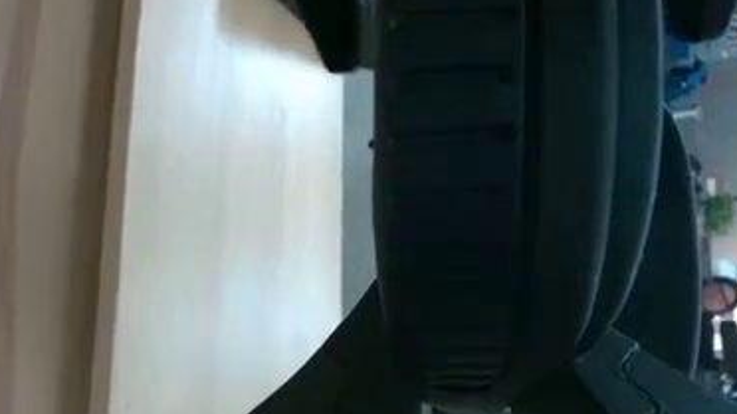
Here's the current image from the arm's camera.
[request] Identify the one closer to the camera: the spot at (x=86, y=38) or the spot at (x=325, y=145).
[reply] The spot at (x=86, y=38) is nearer the lens.
[request] Estimate depth: the spot at (x=56, y=90).
[reply] The depth is 33.2 cm.
[request] closer one? the spot at (x=385, y=78) / the spot at (x=135, y=335)
[reply] It's the spot at (x=385, y=78).
[request] Give the depth of the spot at (x=32, y=169) relative to the camera.
[reply] Somewhere near 31.8 cm.
[request] What is the depth value of the spot at (x=64, y=347)?
[reply] Maybe 32.6 cm.
[request] Estimate the distance that separates the spot at (x=64, y=347) and the spot at (x=56, y=90).
[reply] Around 12.7 cm, point to point.
